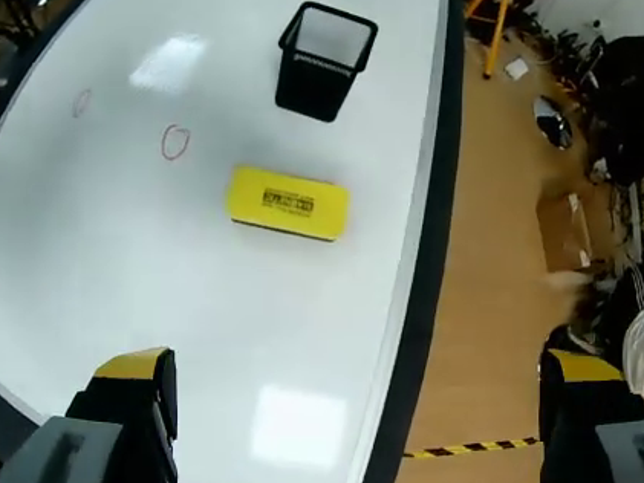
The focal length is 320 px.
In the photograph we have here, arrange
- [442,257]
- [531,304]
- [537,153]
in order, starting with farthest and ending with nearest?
[537,153], [531,304], [442,257]

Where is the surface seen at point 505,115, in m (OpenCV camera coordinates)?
(0.969, -0.666, 1.420)

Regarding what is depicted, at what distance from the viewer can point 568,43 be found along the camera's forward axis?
1.651m

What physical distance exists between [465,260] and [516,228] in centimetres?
34.8

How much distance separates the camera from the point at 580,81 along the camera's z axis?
114.0 centimetres

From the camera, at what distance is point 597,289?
132.6cm

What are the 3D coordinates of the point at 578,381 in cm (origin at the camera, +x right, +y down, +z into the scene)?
(6.6, 4.0, 6.0)

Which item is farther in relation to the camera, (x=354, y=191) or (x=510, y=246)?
(x=510, y=246)

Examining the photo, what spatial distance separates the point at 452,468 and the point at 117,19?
1698 millimetres

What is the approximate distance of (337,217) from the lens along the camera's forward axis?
0.962 ft

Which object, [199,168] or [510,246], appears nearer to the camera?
[199,168]

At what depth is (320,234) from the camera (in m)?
0.290

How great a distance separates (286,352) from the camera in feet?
0.950

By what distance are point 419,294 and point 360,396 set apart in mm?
123

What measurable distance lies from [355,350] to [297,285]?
85mm

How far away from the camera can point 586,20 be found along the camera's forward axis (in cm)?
141.5

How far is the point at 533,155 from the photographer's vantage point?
1.407 meters

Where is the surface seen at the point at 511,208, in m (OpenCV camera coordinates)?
(0.880, -0.143, 1.313)

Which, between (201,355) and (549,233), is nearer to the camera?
(201,355)

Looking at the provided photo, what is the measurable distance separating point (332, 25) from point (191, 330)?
1.057ft

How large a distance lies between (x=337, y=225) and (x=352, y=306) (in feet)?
0.263

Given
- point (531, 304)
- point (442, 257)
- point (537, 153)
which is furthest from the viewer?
point (537, 153)

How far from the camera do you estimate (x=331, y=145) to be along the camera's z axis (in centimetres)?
33.3
